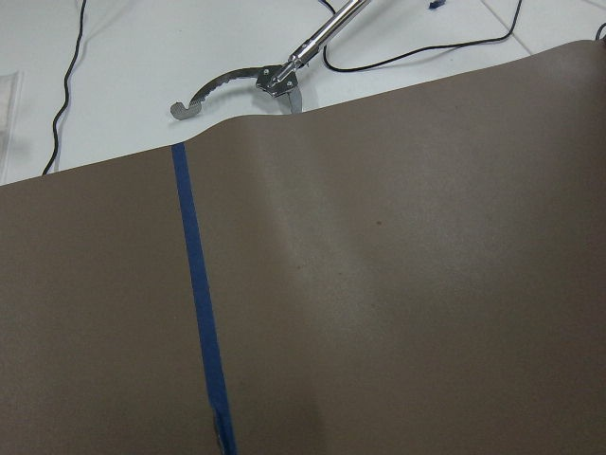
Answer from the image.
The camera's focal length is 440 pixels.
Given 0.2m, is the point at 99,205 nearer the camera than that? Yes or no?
no
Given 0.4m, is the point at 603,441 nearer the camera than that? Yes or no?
yes
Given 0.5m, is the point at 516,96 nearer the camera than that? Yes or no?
yes
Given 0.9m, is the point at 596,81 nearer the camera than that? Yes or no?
yes
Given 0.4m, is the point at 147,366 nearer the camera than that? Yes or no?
yes
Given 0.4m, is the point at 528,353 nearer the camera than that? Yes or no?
yes
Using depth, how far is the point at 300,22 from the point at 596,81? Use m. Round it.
around 0.38m
